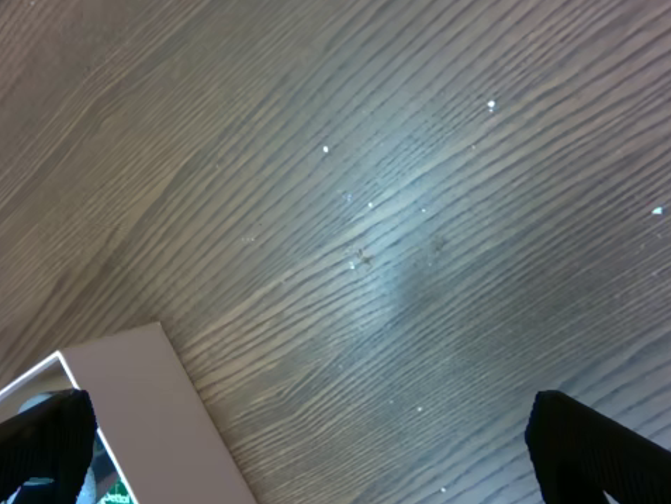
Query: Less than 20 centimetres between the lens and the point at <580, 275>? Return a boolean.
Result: false
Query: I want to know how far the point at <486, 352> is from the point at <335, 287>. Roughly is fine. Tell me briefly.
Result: Around 11 centimetres.
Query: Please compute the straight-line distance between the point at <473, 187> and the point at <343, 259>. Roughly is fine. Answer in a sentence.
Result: They're about 10 centimetres apart.
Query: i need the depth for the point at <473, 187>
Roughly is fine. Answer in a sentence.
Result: It's about 31 centimetres away.
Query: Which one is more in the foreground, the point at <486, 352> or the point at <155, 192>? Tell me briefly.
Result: the point at <486, 352>
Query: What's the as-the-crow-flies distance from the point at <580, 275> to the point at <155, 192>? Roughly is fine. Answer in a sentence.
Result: It's about 32 centimetres.
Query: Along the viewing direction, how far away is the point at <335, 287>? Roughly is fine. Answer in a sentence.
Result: The depth is 34 centimetres.
